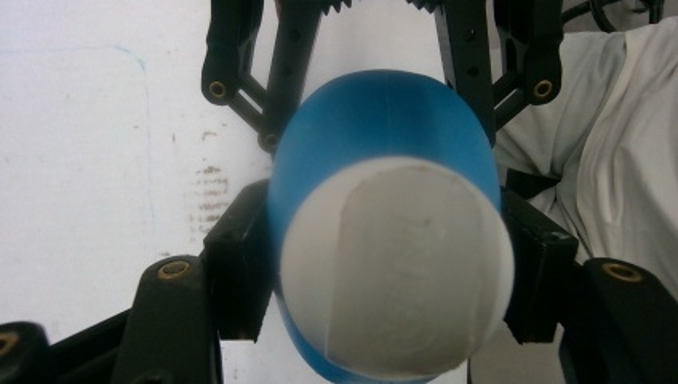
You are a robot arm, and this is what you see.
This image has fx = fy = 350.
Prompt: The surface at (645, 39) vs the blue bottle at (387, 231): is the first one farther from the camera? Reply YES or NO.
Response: YES

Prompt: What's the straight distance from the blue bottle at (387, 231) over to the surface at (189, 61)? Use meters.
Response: about 0.321 m

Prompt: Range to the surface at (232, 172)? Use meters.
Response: about 0.321 m

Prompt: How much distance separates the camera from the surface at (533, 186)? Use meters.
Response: about 0.500 m

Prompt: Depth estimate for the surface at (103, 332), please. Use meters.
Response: about 0.066 m

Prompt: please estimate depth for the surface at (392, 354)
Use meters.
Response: about 0.067 m

